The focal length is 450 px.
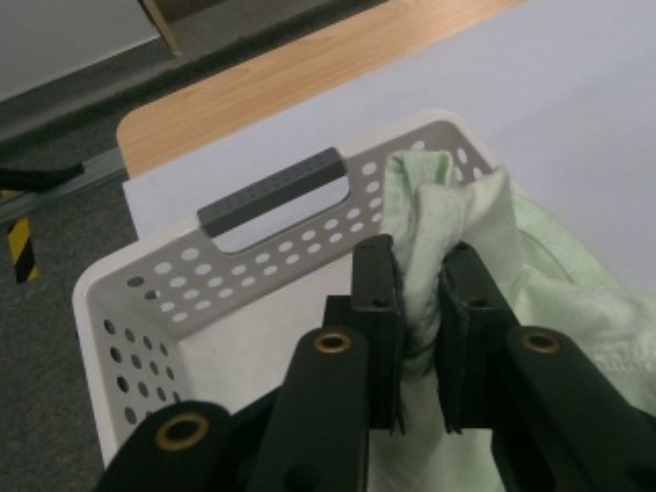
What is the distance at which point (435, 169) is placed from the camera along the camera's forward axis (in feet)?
0.373

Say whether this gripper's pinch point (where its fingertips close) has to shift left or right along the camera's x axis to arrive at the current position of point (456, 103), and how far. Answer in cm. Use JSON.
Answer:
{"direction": "right", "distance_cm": 8.0}

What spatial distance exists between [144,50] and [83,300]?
1.294 metres

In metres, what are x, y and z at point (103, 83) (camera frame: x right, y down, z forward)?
(-0.618, -0.452, 1.282)

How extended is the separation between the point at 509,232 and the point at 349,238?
17.5 centimetres

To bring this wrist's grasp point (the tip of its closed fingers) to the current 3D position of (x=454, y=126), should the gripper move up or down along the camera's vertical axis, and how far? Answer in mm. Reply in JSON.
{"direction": "up", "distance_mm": 70}

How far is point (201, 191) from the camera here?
335 mm

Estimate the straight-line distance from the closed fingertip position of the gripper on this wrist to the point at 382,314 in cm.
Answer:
3.7

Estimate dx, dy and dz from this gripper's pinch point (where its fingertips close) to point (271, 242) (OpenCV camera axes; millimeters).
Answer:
(-50, -9, 139)

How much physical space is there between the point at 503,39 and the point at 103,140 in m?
1.150

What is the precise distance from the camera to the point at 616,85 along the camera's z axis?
32.0 centimetres

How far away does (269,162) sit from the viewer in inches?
13.29

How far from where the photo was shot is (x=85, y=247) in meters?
1.078

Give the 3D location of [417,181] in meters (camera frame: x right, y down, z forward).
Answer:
(0.023, -0.017, 0.113)

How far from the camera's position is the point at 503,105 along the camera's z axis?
1.076 feet

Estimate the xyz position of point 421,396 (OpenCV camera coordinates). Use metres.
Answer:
(0.019, 0.030, 0.088)

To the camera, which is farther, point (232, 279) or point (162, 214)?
point (162, 214)

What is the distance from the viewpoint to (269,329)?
27.8 centimetres

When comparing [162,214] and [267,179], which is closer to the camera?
[267,179]

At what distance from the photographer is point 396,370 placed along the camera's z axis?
0.256 feet

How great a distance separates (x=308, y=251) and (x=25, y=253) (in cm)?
108.2

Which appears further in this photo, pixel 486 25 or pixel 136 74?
pixel 136 74

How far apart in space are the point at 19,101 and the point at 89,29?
27.1cm

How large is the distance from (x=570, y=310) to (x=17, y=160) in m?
1.465

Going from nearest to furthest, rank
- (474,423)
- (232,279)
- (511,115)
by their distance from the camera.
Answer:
1. (474,423)
2. (232,279)
3. (511,115)

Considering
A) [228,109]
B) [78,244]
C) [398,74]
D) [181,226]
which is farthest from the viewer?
[78,244]

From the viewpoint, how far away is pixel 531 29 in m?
0.358
